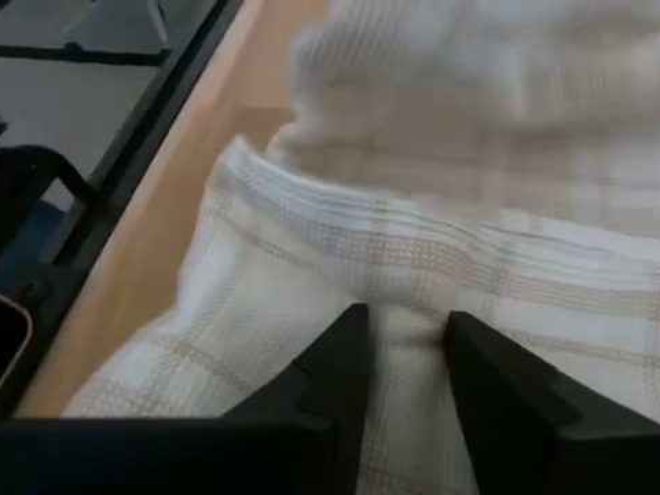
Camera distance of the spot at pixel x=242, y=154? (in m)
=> about 0.135 m
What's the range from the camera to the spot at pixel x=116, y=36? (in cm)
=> about 167.7 cm
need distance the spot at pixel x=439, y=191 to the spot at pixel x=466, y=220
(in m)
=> about 0.019 m
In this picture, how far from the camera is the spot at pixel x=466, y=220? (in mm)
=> about 122 mm
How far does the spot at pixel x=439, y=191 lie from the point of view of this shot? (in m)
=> about 0.138 m
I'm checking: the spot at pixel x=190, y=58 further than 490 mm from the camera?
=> nope
